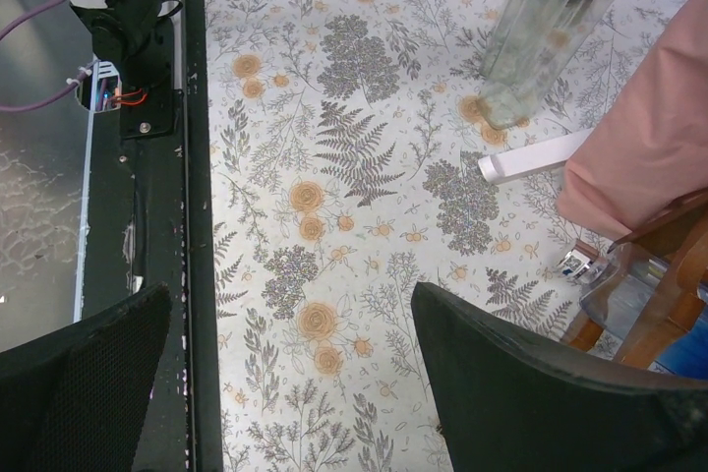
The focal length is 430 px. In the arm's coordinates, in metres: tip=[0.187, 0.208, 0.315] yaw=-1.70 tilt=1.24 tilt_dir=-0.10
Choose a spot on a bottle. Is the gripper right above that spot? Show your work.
Bottle: at (619, 275)
Spot straight below the gripper: (321, 367)
Gap right in the picture ≈ 0.260 m
Gap up in the picture ≈ 0.063 m
Picture right, in the arm's axes = (cos(yaw), sin(yaw)) = (cos(-1.70), sin(-1.70)) = (-0.129, -0.992)
Picture up, in the arm's axes = (-sin(yaw), cos(yaw)) = (0.992, -0.129)
Move = gap right × picture right + gap up × picture up = 0.260 × (-0.129, -0.992) + 0.063 × (0.992, -0.129) = (0.029, -0.266) m
Target = tip + move = (0.187, 0.208) + (0.029, -0.266) = (0.216, -0.058) m
Distance to move = √(0.029² + (-0.266)²) = 0.268 m
Lined up (within 0.02 m)? 0.268 ≥ 0.02, so no
